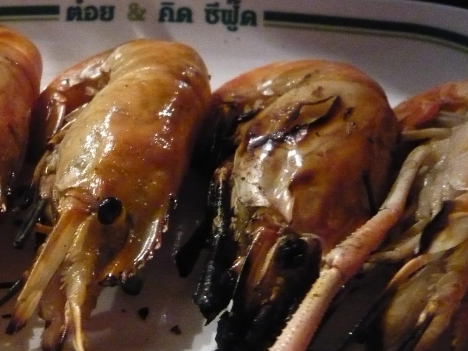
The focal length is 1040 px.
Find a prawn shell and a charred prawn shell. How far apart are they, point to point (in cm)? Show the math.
Prawn shell: at (134, 141), depth ≈ 37.1 cm
Charred prawn shell: at (285, 188), depth ≈ 35.2 cm
Offset across the image ≈ 5.3 cm
Depth offset = 37.1 − 35.2 = 1.9 cm
Straight-line distance = √(offset across the image² + depth offset²) = √(5.3² + 1.9²) = 5.6 cm
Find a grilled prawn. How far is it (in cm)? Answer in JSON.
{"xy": [109, 177], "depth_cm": 36.1}
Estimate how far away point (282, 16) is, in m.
0.48
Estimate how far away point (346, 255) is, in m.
0.32
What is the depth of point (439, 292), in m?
0.33
